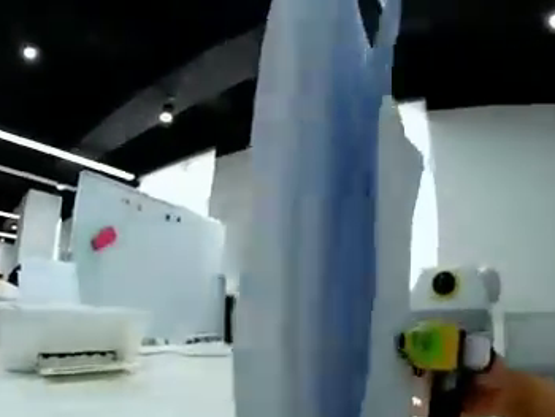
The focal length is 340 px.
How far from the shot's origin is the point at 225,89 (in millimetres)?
3163

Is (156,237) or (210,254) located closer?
(156,237)

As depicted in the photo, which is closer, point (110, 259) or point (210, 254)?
point (110, 259)

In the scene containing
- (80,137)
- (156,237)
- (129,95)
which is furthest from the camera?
(80,137)

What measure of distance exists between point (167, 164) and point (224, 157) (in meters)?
1.131

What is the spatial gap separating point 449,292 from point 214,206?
3809 millimetres

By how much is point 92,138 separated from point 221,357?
3.772 meters

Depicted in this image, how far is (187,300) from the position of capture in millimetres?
1508

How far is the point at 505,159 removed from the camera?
226.6cm

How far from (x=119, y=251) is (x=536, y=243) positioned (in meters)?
2.650

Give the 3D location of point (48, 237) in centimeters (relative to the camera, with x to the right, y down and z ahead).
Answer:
(-350.2, 22.2, 422.2)

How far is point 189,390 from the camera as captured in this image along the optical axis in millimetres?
604

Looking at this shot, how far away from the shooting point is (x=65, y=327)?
0.661 metres

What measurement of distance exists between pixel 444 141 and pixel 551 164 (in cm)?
94.5

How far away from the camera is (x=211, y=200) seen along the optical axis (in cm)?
402.2

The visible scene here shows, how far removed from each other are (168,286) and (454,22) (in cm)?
265.2

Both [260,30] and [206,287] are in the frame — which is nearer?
[206,287]

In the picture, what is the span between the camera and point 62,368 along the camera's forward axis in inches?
23.17

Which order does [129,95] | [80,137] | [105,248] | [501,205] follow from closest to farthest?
1. [105,248]
2. [501,205]
3. [129,95]
4. [80,137]

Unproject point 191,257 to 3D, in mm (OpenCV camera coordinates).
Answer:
(-421, 223, 1578)

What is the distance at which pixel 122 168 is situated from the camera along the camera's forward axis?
4815mm

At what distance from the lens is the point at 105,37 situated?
2339mm

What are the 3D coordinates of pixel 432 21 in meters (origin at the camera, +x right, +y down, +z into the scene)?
(1.095, -1.528, 2.127)
